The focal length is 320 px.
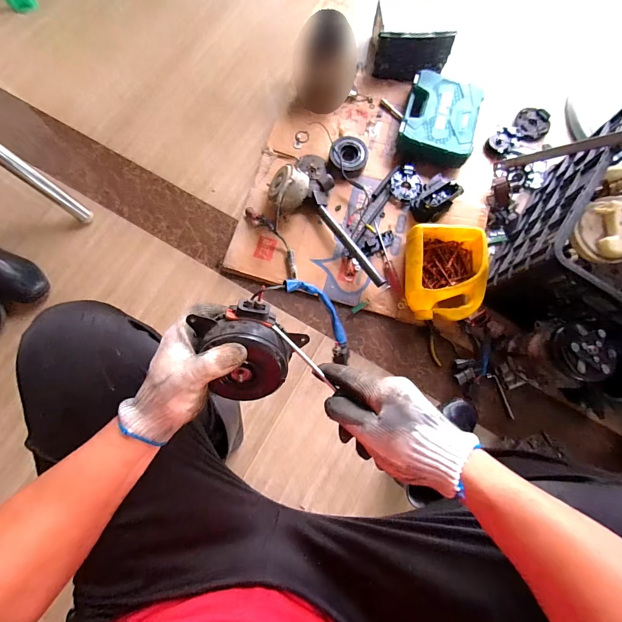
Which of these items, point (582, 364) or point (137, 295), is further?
point (137, 295)

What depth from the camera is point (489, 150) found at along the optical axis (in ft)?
2.982

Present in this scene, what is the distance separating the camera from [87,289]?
0.799 metres

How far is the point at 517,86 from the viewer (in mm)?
1046

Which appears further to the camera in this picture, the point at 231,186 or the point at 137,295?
the point at 231,186

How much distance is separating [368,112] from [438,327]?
658 mm

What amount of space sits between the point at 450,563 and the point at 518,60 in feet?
4.702

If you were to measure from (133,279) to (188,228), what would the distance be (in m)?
0.194

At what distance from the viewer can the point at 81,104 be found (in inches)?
38.18

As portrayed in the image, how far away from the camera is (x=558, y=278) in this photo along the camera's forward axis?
0.684 meters

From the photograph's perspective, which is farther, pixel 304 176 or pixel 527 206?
pixel 527 206

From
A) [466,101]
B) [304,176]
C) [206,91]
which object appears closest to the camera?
[304,176]

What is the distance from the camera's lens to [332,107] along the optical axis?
760mm

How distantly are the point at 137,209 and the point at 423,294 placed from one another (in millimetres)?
779

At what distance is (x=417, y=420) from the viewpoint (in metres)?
0.268

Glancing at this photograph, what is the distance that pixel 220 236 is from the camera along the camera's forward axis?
859 millimetres

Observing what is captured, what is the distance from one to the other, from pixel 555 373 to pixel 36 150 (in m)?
1.448

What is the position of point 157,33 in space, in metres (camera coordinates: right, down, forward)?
(-0.506, -0.915, 1.055)

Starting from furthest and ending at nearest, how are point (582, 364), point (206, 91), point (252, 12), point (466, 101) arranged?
point (252, 12), point (206, 91), point (466, 101), point (582, 364)

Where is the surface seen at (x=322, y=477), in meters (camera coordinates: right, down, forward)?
(0.026, 0.387, 0.743)

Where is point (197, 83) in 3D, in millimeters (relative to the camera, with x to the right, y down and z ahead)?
(-345, -693, 976)

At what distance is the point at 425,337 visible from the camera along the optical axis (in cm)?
82.3

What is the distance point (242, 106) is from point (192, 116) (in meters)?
0.150
